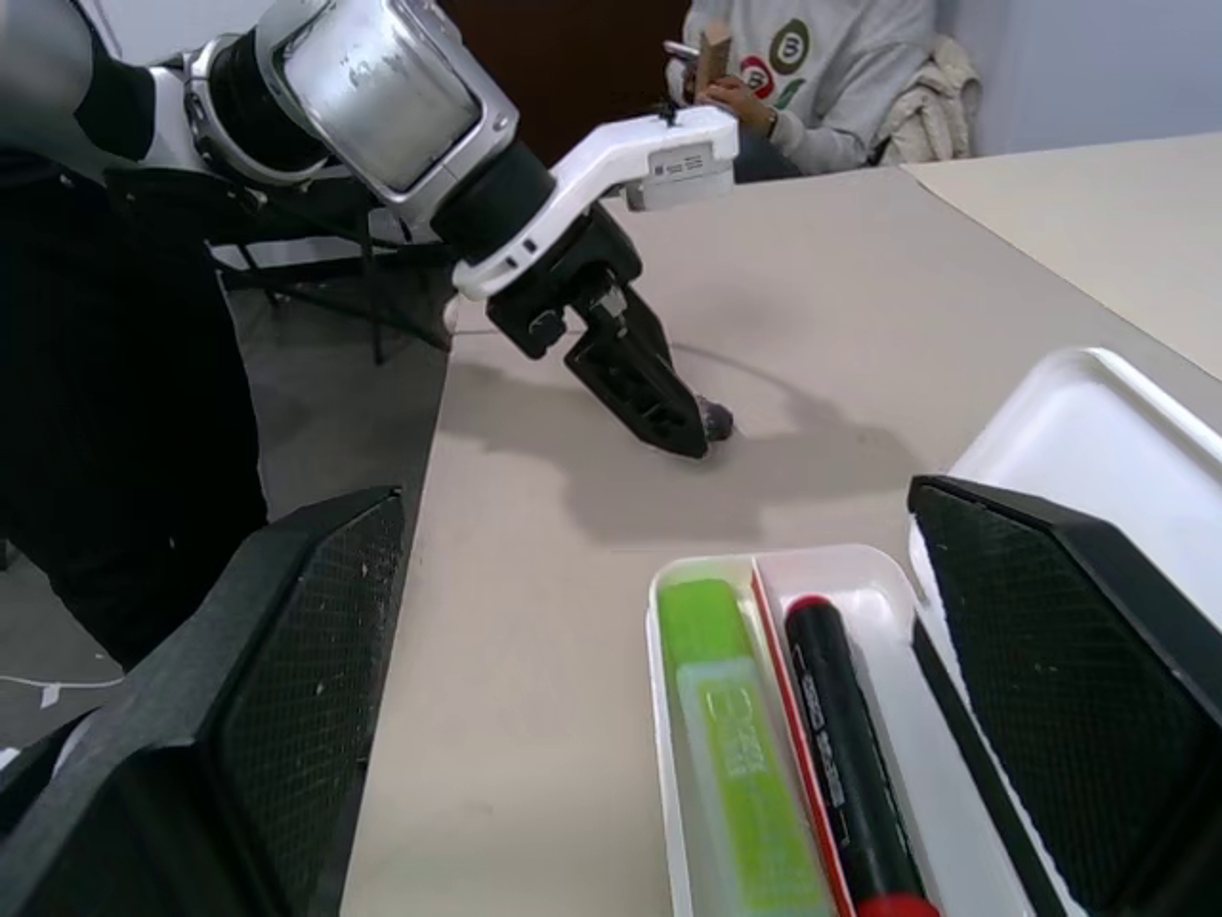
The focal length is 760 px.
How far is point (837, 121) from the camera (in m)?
1.248
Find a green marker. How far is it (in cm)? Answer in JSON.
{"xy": [770, 874], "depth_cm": 18.2}
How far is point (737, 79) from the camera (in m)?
1.239
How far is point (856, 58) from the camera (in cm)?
121.0
